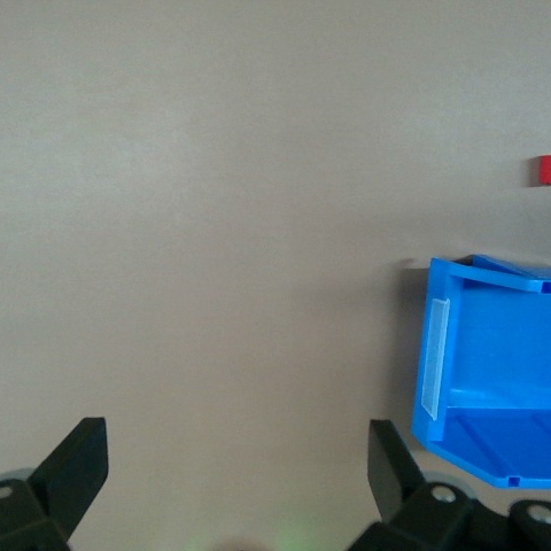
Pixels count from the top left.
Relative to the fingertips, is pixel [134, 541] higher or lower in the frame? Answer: In the frame, pixel [134, 541] appears lower than the fingertips.
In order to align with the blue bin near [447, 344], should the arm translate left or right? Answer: From what I can see, right.
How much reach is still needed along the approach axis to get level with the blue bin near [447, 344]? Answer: 14.8 in forward.
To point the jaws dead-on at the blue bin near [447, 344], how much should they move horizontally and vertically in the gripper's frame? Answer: It's 9.1 in right and 2.0 in down in the gripper's frame.
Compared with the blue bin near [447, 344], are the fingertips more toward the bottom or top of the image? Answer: The fingertips are nearer the bottom of the image than the blue bin near [447, 344].
